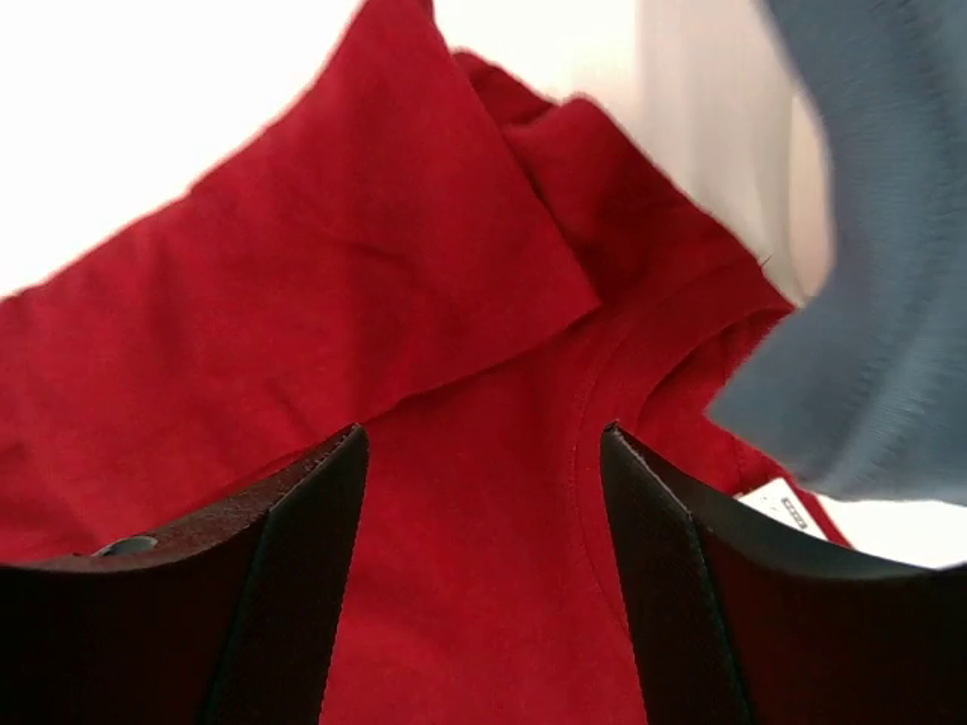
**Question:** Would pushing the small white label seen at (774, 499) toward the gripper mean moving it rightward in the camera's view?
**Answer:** No

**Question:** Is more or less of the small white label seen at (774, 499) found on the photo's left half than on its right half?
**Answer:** Less

